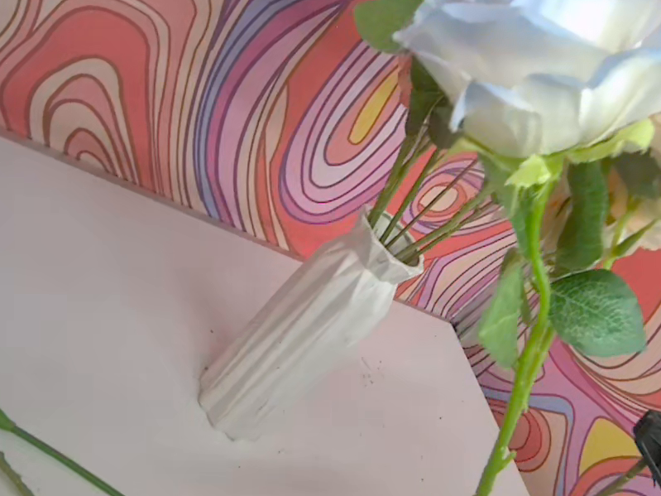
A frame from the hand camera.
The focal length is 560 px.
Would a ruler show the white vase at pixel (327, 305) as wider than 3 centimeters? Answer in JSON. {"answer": true}
